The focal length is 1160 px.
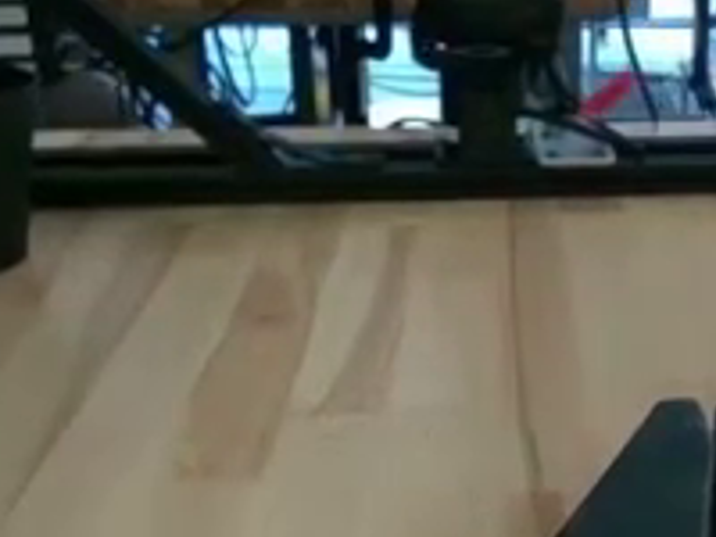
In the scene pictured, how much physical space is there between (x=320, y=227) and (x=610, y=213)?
0.177 meters

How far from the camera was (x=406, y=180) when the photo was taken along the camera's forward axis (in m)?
0.757

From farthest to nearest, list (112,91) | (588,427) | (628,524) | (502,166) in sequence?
(112,91) → (502,166) → (588,427) → (628,524)

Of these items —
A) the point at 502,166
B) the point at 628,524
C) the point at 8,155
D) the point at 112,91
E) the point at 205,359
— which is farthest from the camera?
the point at 112,91

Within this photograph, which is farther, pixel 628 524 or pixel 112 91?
pixel 112 91

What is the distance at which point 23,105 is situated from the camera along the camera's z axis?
0.677 metres

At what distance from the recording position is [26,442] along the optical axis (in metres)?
0.504

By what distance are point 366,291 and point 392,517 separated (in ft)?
0.697

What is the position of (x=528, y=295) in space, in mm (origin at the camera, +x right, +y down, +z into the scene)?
(90, 14, 601)

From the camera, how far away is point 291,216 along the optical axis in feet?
2.429

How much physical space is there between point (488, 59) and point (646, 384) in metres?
0.302

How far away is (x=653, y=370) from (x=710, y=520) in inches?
17.54

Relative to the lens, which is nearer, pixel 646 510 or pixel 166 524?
pixel 646 510

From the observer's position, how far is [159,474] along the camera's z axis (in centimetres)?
46.9

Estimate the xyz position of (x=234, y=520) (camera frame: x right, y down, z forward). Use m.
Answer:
(-0.042, 0.091, 0.434)

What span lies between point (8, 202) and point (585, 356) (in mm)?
337

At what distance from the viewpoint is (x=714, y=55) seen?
3.147 m

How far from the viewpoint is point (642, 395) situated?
19.22 inches

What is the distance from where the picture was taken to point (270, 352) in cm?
56.3

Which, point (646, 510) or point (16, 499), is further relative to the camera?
point (16, 499)

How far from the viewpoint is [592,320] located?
56.7 centimetres

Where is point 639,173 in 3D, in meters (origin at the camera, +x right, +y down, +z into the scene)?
(0.183, -0.062, 0.739)

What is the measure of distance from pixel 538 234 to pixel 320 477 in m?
0.274
